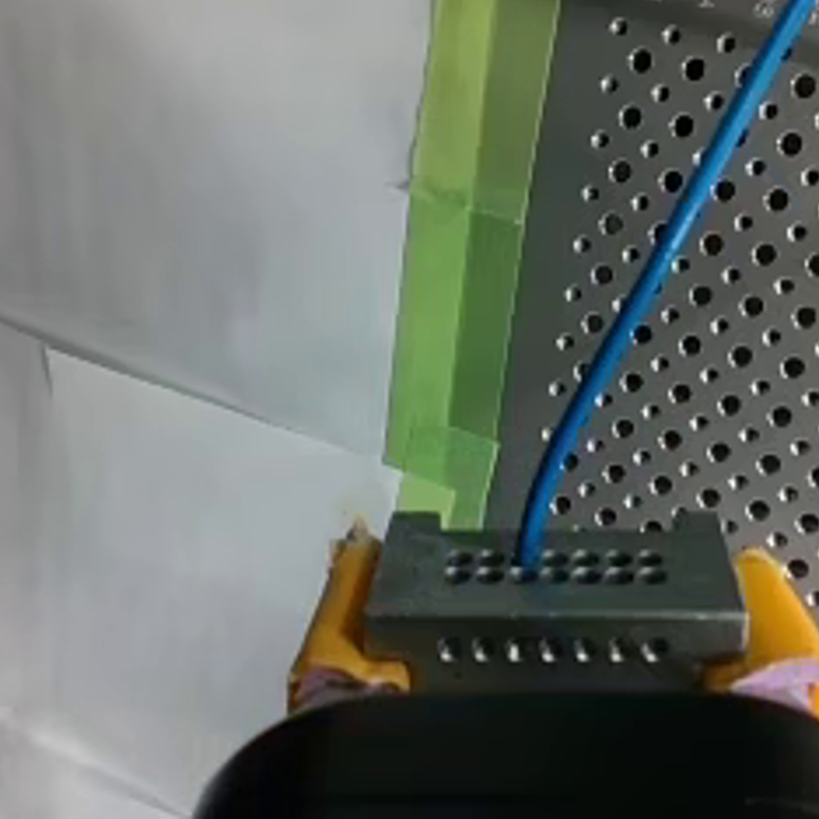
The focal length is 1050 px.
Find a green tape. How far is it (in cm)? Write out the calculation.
Position in the image: (470, 141)
Endpoints: (407, 238), (518, 253)
Apparent size = sqrt((518 - 407)**2 + (253 - 238)**2) = 112 px
Actual size ~ 4.8 cm
Distance = focal length * actual size / apparent size = 1050 * 4.8 / 112 = 45.0 cm
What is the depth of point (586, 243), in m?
0.416
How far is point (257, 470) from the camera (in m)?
0.493
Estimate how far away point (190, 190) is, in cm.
46.4
